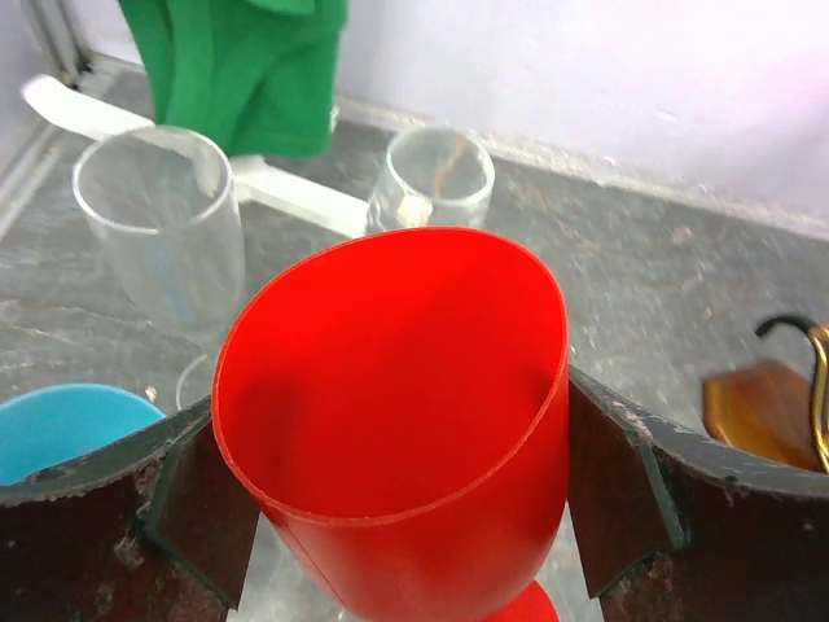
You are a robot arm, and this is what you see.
Q1. how far do I still have to push forward to be even with the blue cup at pixel column 53, row 424
Use cm.
A1. 0.6 centimeters

Q2. What's the distance from my viewpoint to the red cup at pixel column 390, row 389?
A: 38.9 centimeters B: 24.7 centimeters C: 15.7 centimeters
A2. C

